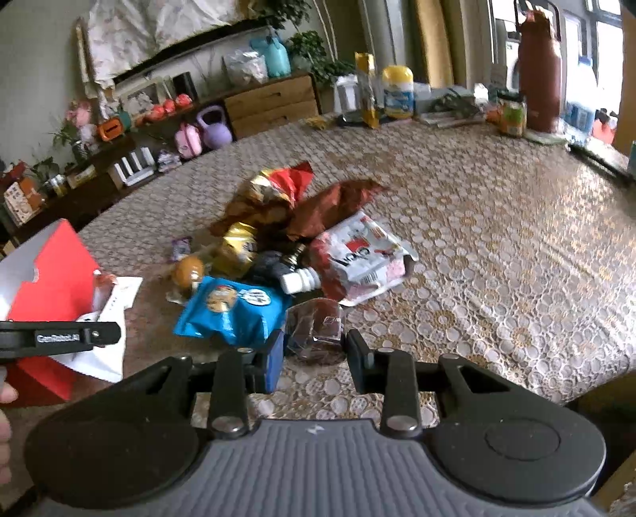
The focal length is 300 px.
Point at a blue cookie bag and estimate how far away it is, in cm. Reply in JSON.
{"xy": [243, 313], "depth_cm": 22.0}
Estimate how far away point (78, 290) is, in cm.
28.9
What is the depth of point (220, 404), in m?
0.063
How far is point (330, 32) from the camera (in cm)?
136.0
